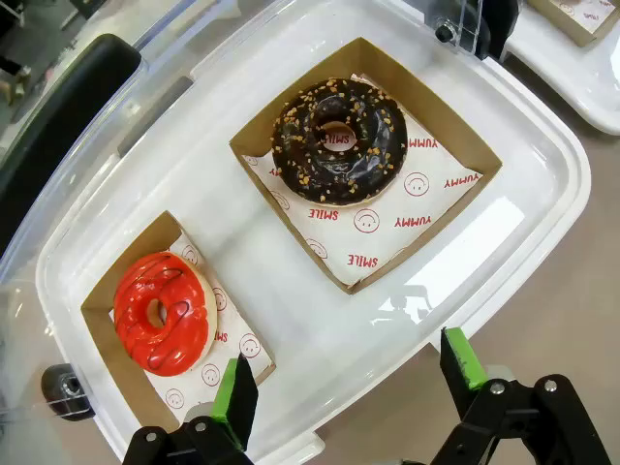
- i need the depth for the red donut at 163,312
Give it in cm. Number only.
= 25.0
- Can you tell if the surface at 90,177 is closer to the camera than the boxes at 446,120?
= no
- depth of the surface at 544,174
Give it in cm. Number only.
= 20.8
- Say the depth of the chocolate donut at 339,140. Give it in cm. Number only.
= 23.6
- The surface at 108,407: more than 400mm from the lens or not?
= no
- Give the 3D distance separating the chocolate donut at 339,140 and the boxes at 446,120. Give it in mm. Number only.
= 76
